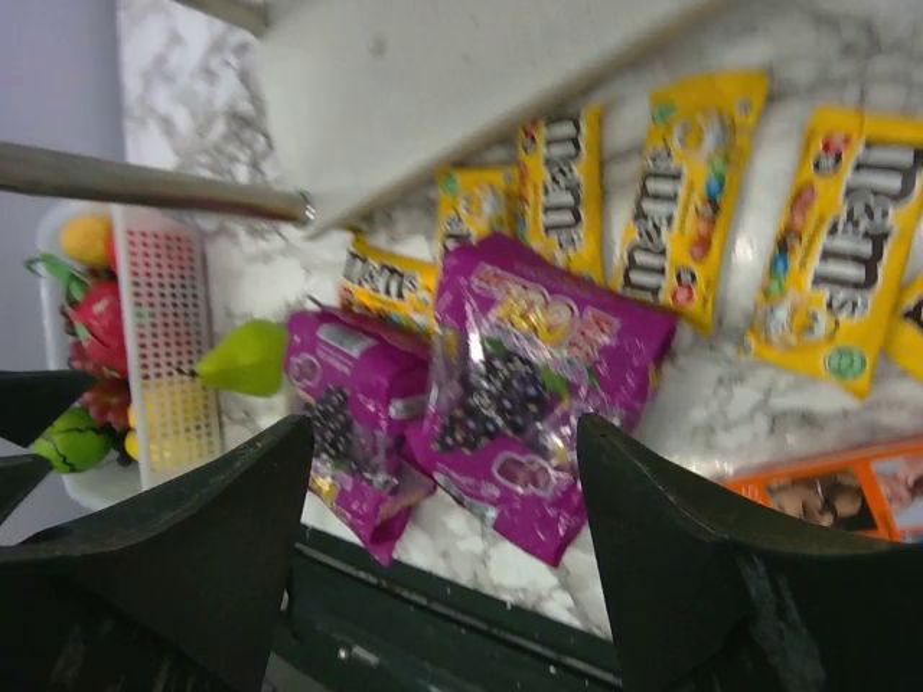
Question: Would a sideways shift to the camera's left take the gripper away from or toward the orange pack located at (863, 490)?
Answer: Away from.

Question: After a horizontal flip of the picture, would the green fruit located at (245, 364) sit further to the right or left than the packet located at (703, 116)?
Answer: Right.

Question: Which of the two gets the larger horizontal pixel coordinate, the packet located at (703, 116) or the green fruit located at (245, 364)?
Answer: The packet.

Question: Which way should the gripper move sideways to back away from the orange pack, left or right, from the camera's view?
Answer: Left.

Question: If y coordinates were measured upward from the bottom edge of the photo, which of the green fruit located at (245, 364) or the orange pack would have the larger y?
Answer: The green fruit.

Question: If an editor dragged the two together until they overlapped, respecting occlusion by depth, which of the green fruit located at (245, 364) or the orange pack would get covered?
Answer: The green fruit.

